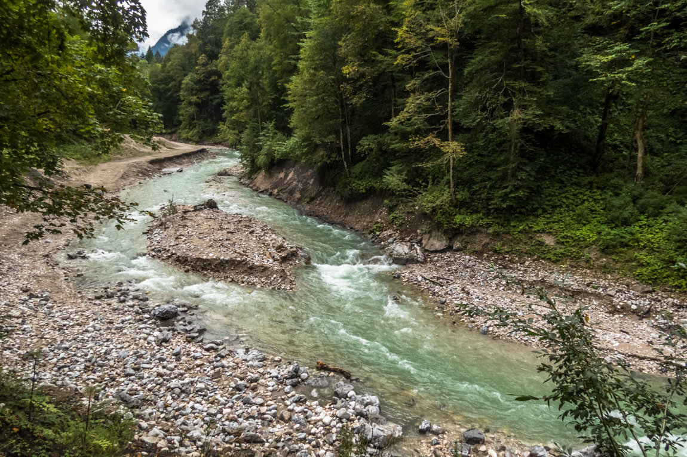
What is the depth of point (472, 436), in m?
5.95
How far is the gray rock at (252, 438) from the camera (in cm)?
543.8
